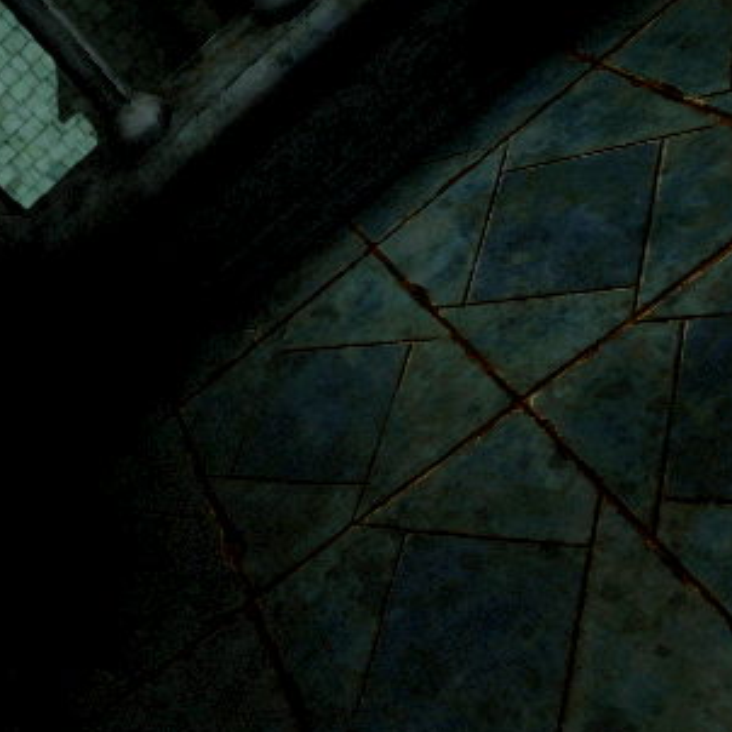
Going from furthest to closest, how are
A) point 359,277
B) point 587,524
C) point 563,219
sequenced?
point 359,277 > point 563,219 > point 587,524

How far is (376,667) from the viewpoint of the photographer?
2.76 m

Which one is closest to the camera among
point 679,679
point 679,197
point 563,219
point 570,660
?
point 679,679

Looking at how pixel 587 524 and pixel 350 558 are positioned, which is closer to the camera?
pixel 587 524

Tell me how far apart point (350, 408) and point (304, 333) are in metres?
0.63

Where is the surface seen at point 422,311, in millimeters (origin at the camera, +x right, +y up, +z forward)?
(242, 238, 3715)

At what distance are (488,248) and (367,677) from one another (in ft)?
6.59

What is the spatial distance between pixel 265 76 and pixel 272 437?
1722mm

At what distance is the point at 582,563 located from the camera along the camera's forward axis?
2668 mm

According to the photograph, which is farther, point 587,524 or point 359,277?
point 359,277

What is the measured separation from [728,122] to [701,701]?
235 cm

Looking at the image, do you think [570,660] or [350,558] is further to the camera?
[350,558]

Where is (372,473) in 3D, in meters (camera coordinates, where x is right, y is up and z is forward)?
(0.01, -0.47, 3.29)

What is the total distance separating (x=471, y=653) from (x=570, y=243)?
1.80m

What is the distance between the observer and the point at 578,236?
354cm

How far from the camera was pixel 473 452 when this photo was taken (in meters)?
3.13

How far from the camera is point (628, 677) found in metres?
2.40

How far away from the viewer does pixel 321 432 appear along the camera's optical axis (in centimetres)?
357

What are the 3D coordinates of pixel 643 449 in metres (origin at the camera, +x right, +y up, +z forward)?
(0.93, -0.30, 2.82)

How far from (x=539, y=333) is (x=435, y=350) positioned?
45 centimetres

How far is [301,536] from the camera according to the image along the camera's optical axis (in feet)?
10.7

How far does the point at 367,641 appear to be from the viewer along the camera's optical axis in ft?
9.33

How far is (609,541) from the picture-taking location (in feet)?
8.77
